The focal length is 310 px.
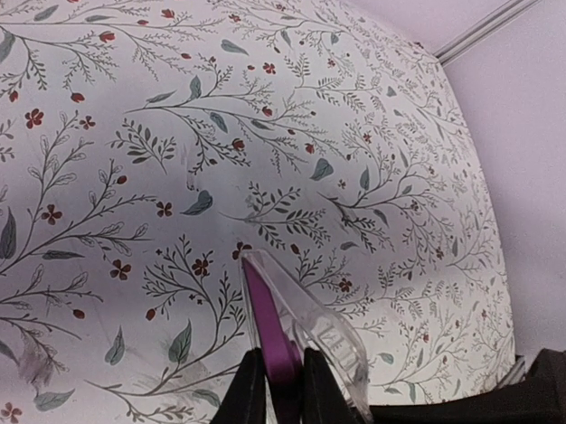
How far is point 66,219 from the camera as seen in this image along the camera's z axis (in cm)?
17.4

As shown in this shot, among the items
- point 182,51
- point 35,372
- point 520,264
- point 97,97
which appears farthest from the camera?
point 520,264

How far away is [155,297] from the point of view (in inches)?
7.58

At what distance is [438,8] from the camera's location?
0.495 meters

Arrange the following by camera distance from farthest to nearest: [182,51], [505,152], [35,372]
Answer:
[505,152] > [182,51] > [35,372]

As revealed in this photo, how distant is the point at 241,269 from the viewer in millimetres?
231

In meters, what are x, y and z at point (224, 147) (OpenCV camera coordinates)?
(-0.049, -0.054, 0.253)

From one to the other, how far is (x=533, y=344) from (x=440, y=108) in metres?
0.528

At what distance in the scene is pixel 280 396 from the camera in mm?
70

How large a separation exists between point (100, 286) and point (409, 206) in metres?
0.339

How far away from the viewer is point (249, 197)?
253mm

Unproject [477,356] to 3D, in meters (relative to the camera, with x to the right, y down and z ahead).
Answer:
(0.297, 0.222, 0.372)

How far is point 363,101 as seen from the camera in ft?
1.243

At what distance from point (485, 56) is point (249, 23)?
22.88 inches

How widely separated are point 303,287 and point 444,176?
0.323 meters

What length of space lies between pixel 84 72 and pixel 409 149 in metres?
0.397

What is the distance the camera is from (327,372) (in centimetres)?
7.8

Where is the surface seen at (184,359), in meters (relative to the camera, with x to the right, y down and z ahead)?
(-0.068, 0.102, 0.190)

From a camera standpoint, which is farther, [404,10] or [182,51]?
[404,10]

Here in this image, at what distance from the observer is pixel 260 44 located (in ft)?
1.026

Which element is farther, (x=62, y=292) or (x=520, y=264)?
(x=520, y=264)

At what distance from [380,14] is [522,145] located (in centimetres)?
39.6

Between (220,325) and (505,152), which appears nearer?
(220,325)
